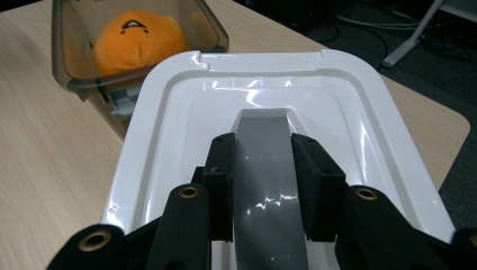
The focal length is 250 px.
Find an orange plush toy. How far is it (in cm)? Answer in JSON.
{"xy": [141, 37], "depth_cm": 28.2}
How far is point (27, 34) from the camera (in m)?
0.47
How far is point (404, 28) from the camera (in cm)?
186.4
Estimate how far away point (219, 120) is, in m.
0.16
